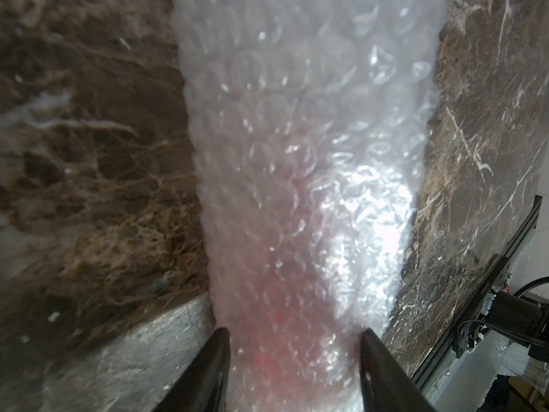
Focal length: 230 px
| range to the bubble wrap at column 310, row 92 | 6 centimeters |
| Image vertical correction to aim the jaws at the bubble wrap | up |
